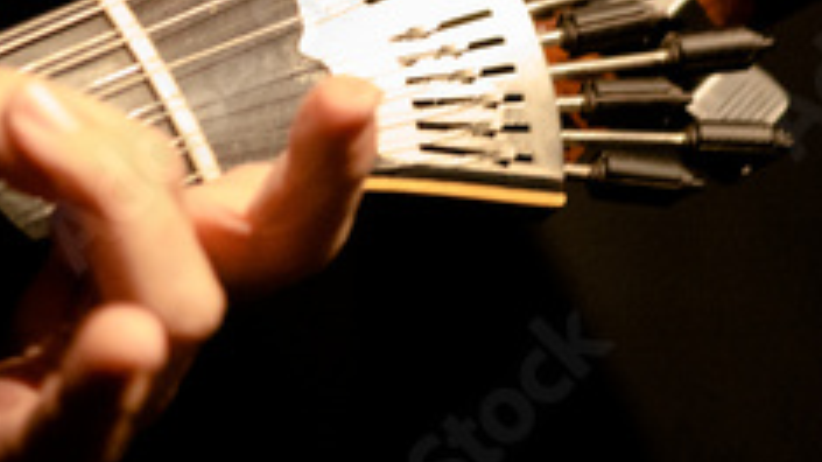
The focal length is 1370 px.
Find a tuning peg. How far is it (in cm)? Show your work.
Pixel: (676, 54)
Opposite edges: (554, 75), (771, 43)
Apparent span = √((771 − 554)² + (75 − 43)²) = 219 px
Physical span ≈ 4.0 cm
Distance from the camera = focal length × physical span / apparent span = 1370 × 4.0 / 219 = 25.0 cm
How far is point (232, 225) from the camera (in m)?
0.219
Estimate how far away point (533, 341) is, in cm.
36.3
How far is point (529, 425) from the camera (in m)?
0.359
